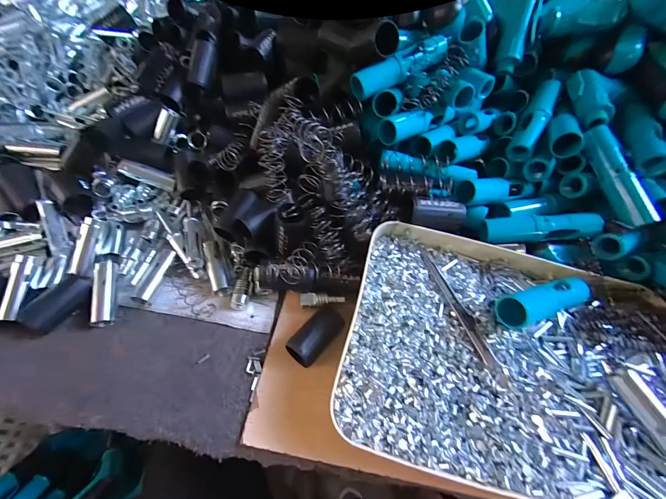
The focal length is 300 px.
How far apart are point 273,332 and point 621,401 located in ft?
1.087

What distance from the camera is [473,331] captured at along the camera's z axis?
28.0 cm

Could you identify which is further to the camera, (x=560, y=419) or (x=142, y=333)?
(x=142, y=333)

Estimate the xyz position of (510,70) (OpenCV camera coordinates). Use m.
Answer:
(0.235, -0.237, 0.391)

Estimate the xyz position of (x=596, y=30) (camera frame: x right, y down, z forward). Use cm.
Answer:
(34.9, -29.0, 39.0)

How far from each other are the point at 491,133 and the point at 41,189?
23.47 inches

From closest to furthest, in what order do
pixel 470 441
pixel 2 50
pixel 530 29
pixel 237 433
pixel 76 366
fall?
pixel 470 441 < pixel 237 433 < pixel 76 366 < pixel 530 29 < pixel 2 50

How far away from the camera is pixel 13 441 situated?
2.075 feet

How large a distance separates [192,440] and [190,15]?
0.575 m

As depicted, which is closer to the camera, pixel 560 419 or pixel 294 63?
pixel 560 419

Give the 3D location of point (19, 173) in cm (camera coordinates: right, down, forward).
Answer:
(-39.2, -9.6, 37.0)

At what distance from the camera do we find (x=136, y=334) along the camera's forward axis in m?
0.331

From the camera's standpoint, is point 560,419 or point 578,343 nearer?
point 560,419

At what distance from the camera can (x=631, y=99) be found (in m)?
0.387

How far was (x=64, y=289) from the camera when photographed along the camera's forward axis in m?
0.328

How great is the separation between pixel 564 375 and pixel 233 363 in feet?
1.055

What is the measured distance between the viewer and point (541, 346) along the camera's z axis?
11.74 inches

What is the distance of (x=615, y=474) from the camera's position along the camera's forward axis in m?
0.235

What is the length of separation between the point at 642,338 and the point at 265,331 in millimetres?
385

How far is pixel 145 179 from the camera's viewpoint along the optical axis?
41.6 cm

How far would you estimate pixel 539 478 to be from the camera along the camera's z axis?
0.750 feet

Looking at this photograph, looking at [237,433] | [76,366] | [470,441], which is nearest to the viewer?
[470,441]

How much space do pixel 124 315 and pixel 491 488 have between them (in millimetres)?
396
